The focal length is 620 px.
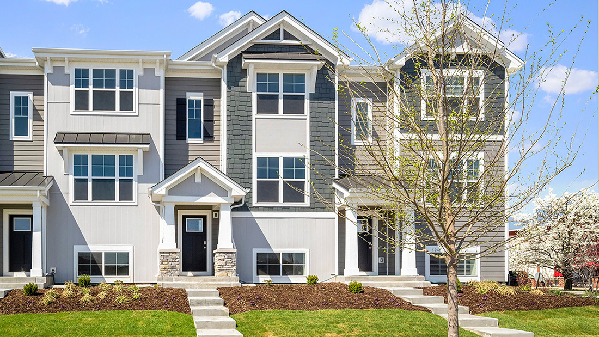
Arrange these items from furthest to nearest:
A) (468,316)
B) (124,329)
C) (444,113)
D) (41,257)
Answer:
(41,257) → (468,316) → (124,329) → (444,113)

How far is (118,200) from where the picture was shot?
18.7m

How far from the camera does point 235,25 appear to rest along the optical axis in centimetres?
2220

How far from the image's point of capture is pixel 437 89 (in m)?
9.88

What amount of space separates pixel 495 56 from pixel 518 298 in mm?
8701

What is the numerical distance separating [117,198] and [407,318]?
31.5ft

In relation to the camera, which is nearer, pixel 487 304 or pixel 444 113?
pixel 444 113

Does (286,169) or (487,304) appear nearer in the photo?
(487,304)

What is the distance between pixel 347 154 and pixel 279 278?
436cm

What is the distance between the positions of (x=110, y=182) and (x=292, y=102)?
604 centimetres

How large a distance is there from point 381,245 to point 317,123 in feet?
14.8

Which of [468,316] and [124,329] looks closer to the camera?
[124,329]

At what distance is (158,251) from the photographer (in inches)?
685

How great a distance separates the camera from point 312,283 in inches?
690

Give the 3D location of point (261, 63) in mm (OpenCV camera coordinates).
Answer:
(-1164, -3186, 18828)

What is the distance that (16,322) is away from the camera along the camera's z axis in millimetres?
12383

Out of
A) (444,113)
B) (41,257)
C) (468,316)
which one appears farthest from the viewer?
(41,257)

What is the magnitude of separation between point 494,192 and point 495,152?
9.13 metres

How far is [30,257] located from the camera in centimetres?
1866

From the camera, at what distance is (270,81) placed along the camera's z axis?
63.2 ft

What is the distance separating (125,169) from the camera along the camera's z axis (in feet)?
61.5

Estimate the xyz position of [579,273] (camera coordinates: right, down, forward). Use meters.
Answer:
(9.16, 3.44, 20.34)

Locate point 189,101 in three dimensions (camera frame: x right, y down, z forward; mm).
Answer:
(-3472, -2120, 19656)
